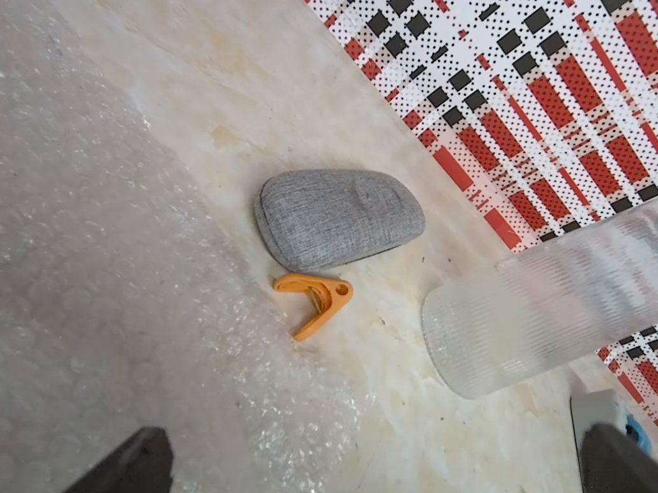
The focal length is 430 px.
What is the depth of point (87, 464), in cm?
14.9
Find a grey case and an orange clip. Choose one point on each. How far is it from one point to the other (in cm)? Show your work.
Grey case: at (330, 216), depth ≈ 25.8 cm
Orange clip: at (330, 293), depth ≈ 26.1 cm
Offset in the image plane ≈ 4.4 cm
Depth offset = 26.1 − 25.8 = 0.3 cm
Total distance = √(offset in the image plane² + depth offset²) = √(4.4² + 0.3²) = 4.4 cm
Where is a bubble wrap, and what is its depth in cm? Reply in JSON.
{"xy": [7, 296], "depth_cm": 15.4}
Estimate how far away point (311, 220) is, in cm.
24.6
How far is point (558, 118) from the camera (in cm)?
52.2
